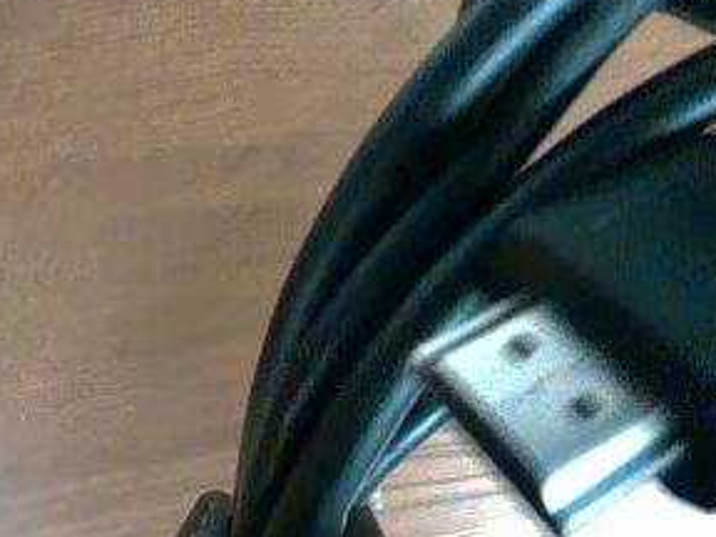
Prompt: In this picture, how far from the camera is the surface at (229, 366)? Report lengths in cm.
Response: About 33.1 cm.

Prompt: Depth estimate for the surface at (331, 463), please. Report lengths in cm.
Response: About 7.8 cm.

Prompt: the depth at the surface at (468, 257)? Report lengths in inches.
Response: About 3.0 in.

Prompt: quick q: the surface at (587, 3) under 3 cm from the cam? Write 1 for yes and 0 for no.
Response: 0

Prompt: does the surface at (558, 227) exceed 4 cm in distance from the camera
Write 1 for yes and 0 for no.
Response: 1

